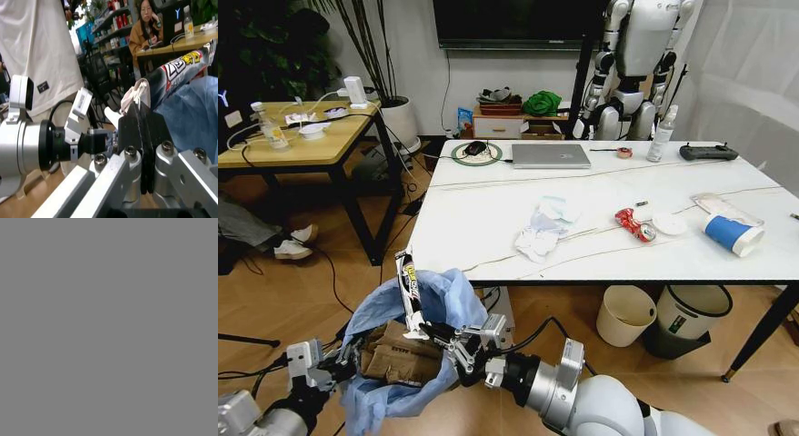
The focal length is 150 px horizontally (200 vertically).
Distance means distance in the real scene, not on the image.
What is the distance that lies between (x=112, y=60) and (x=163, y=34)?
199.1cm

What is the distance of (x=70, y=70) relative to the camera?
702 millimetres

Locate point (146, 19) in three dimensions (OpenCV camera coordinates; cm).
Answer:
(46.0, -80.8, 172.9)

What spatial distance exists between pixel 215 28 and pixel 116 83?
1748 mm

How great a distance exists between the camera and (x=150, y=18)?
1731 millimetres

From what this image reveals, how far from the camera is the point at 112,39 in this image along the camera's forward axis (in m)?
3.023

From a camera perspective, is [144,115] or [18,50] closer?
[144,115]

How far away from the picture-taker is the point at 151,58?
1.513 metres

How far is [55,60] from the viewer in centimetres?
68.2

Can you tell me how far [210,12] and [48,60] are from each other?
7.429ft

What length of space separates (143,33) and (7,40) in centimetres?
153.7

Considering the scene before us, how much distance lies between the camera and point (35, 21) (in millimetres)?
650

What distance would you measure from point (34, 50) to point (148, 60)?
46.76 inches

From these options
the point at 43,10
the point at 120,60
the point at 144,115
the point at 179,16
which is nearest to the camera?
the point at 144,115

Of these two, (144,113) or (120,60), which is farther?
(120,60)

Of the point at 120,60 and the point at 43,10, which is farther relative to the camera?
the point at 120,60

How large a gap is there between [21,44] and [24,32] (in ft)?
0.136

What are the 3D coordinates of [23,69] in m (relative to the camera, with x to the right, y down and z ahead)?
(-0.377, -0.133, 0.690)

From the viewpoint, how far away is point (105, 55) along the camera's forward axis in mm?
3544

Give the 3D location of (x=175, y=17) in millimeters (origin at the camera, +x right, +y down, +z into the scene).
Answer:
(626, -637, 1313)

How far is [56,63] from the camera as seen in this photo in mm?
685

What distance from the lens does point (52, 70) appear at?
0.686 metres

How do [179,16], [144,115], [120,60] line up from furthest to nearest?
1. [120,60]
2. [179,16]
3. [144,115]
